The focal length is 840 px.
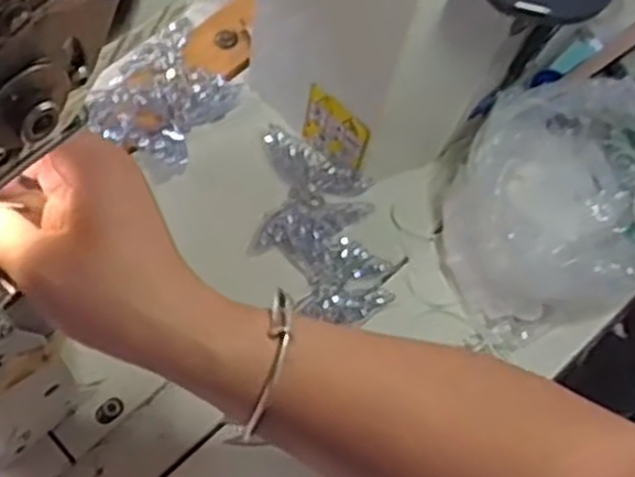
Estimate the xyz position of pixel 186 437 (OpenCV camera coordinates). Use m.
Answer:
(-0.076, 0.115, 0.473)

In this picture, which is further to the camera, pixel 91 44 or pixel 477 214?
pixel 477 214

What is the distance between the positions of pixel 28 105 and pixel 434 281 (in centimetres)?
37.5

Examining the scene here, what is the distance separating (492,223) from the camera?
49.7 centimetres

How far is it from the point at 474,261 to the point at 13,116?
14.36 inches

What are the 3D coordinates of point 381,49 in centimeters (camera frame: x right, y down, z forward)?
(3.2, -10.1, 47.0)

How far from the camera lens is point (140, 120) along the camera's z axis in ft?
1.873

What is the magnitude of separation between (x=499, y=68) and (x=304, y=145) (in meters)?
0.128

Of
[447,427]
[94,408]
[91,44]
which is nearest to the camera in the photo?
[91,44]

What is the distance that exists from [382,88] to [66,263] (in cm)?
24.8

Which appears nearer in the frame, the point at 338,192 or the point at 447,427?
the point at 447,427

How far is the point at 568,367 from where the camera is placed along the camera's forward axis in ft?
1.757

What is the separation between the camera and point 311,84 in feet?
1.760

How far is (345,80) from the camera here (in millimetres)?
510

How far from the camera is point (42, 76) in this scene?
208 mm

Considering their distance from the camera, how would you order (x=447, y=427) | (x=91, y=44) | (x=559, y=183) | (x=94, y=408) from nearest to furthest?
1. (x=91, y=44)
2. (x=447, y=427)
3. (x=94, y=408)
4. (x=559, y=183)

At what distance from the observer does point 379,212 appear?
55.5 cm

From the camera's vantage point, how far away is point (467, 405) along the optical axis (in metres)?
0.342

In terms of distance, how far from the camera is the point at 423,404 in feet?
1.109

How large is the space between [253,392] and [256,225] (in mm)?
227

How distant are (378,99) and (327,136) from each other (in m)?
0.067

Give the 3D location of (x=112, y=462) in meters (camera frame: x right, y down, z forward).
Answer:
(-0.118, 0.129, 0.466)
